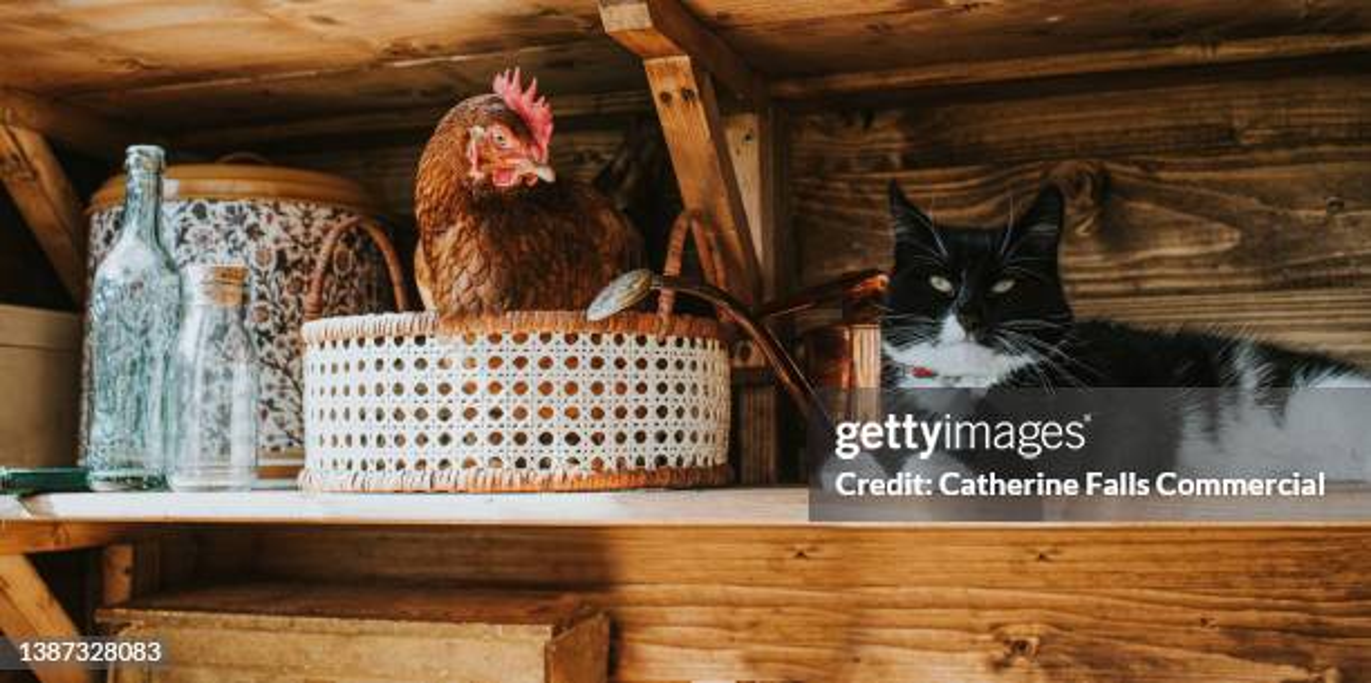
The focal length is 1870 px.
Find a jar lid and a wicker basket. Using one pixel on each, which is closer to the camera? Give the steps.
Jar lid: at (247, 186), depth ~ 137.3 cm
Wicker basket: at (511, 397), depth ~ 118.6 cm
Depths: 118.6 < 137.3
Answer: wicker basket
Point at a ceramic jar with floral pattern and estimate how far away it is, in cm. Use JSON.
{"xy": [274, 263], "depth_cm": 137.3}
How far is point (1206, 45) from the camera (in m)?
1.30
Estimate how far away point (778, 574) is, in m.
1.41
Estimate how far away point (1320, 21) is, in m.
1.26
